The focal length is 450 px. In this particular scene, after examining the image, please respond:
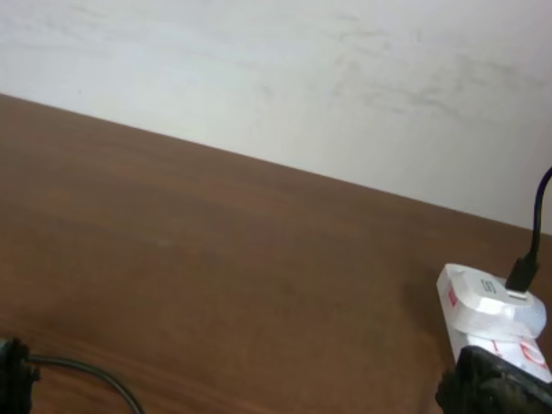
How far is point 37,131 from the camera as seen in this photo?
1.827 feet

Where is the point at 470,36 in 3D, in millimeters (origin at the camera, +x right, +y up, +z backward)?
(222, 197, -527)

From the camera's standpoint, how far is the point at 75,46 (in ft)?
1.942

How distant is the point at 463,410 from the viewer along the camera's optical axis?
0.094 m

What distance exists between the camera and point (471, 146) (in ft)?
1.922

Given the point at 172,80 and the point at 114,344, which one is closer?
the point at 114,344

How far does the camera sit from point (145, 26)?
568mm

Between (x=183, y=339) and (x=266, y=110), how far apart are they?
36.3cm

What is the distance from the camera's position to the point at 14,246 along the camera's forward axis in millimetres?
360

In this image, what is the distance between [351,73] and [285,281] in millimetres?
295

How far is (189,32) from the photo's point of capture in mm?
565

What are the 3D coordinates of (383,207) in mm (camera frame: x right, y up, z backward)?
(137, 0, -587)

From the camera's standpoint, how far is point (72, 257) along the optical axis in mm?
367

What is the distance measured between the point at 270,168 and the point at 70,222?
0.936 feet

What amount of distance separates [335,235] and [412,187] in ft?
0.609

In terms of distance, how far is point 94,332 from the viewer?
30.6 centimetres

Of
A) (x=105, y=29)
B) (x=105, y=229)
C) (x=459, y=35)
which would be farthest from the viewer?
(x=105, y=29)

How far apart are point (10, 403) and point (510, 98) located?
23.57 inches

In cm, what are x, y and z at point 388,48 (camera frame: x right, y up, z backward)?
(13.4, 19.0, -54.4)

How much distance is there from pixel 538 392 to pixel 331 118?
54.1 centimetres

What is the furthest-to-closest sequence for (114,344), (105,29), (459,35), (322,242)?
1. (105,29)
2. (459,35)
3. (322,242)
4. (114,344)

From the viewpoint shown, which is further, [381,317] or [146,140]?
[146,140]

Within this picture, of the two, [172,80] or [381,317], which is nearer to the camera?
[381,317]
